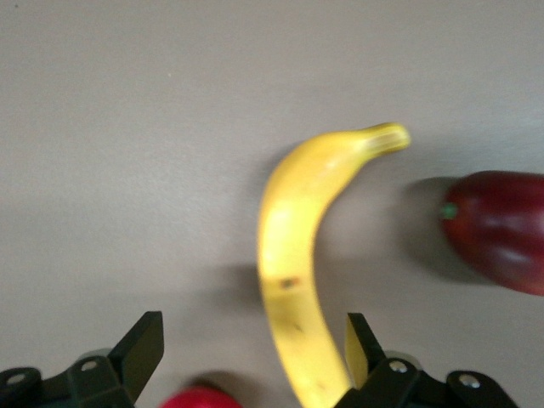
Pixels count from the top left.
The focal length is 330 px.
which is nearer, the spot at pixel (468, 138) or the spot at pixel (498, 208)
the spot at pixel (498, 208)

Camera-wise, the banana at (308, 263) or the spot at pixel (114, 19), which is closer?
the banana at (308, 263)

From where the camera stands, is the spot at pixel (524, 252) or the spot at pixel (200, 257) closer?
the spot at pixel (524, 252)

